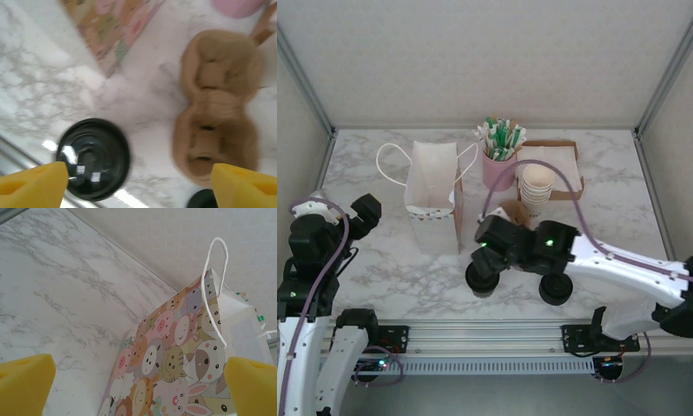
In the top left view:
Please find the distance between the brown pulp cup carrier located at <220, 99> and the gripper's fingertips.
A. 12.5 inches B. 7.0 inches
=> B
